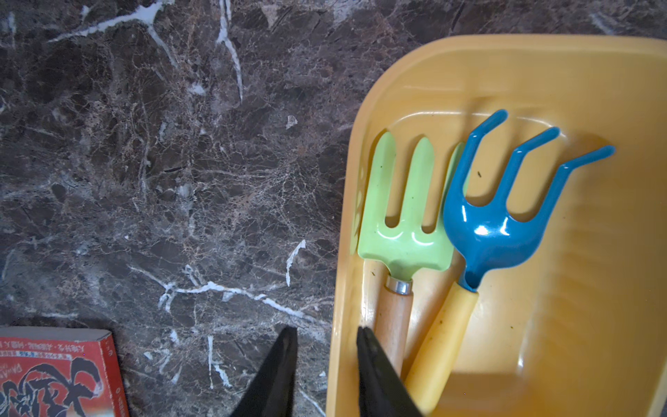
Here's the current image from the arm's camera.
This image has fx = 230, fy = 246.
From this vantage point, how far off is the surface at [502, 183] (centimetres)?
The camera is 16.3 cm from the surface at [502, 183].
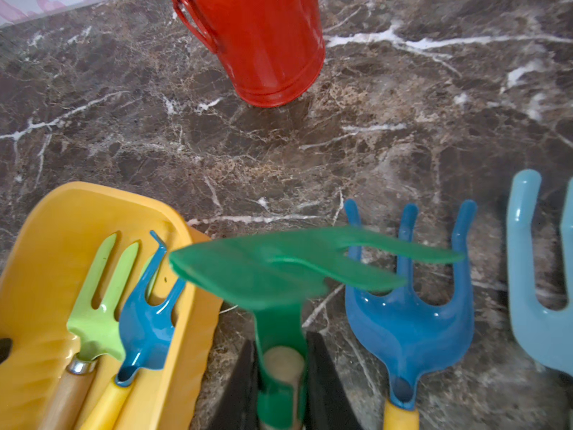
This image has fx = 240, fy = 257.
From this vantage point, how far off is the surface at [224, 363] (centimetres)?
The camera is 18.3 cm from the surface at [224, 363].
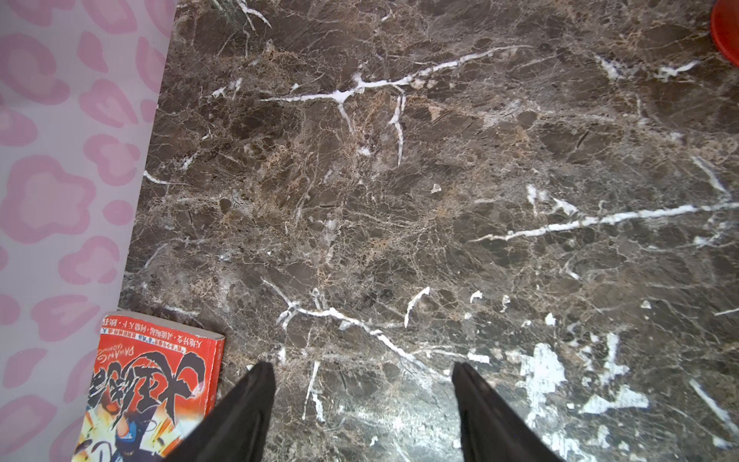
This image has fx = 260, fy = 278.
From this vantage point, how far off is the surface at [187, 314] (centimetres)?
The camera is 29.8 cm from the surface at [187, 314].
